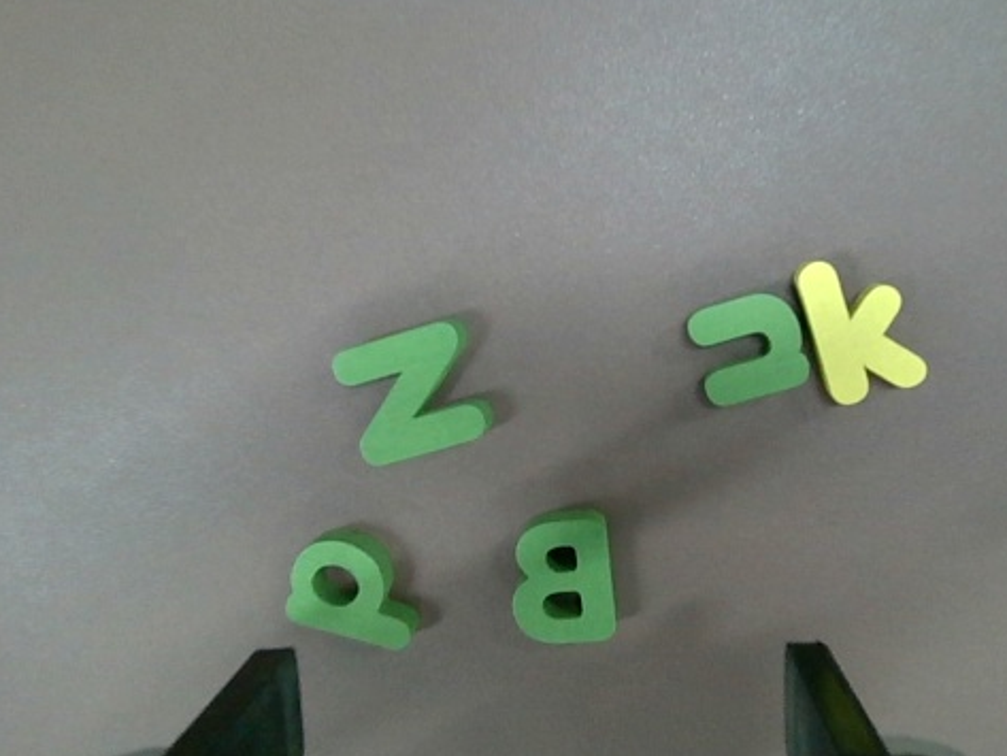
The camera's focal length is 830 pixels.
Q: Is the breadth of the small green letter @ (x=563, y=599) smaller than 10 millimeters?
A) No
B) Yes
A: A)
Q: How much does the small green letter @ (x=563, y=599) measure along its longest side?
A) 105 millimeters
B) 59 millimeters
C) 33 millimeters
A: C)
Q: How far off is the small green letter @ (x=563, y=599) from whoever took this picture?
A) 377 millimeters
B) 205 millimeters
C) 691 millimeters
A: B)
